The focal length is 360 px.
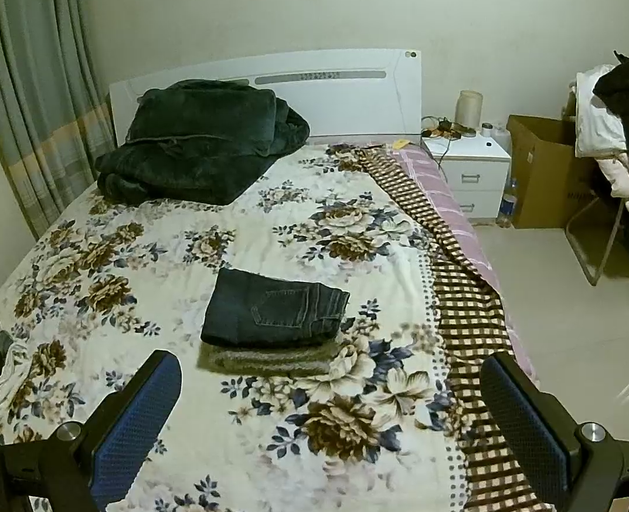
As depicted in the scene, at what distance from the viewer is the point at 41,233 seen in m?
1.440

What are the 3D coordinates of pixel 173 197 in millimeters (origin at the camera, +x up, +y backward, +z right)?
(235, -1380, -576)

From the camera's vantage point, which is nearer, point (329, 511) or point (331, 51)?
point (329, 511)

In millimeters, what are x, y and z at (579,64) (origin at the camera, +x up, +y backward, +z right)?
(1177, -1543, 1624)

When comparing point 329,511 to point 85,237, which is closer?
point 329,511

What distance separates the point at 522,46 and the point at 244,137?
162.1 cm

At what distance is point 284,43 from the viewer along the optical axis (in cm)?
165.1

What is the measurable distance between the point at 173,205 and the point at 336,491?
3.843 feet

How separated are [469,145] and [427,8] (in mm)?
782

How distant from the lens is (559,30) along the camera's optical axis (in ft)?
4.691

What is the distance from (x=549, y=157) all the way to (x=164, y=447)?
80.15 inches

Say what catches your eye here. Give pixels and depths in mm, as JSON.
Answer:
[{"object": "cardboard box", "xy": [543, 167], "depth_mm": 1610}, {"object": "white nightstand", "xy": [469, 171], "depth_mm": 1707}]

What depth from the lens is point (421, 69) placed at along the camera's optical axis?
1.703 metres

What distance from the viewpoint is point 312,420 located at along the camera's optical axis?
68.0 cm

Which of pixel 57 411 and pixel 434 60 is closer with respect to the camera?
pixel 57 411

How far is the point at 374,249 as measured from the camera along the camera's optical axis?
42.27 inches

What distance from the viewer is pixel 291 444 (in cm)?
64.7

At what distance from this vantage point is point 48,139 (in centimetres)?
137.8
